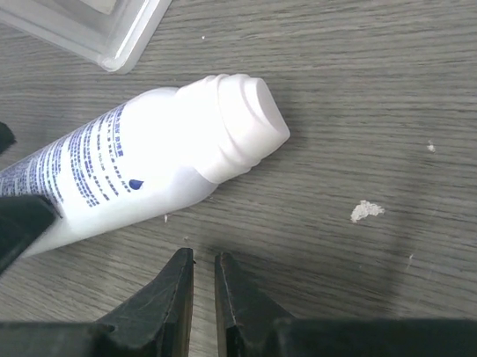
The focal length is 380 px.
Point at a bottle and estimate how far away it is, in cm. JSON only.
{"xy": [133, 167], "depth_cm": 12.3}
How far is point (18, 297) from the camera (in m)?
0.225
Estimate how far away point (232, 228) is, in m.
0.150
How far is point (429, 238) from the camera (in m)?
0.115
